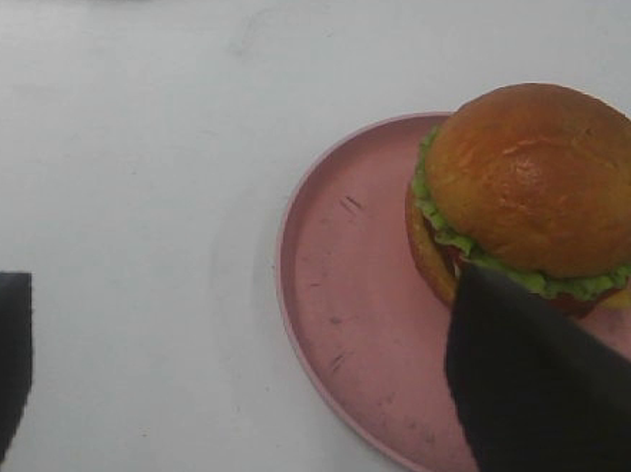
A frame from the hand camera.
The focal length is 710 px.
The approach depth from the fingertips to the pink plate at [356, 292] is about 22.1 cm.
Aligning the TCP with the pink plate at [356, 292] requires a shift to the right.
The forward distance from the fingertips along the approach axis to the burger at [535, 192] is 16.8 cm.
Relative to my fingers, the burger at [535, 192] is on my right.
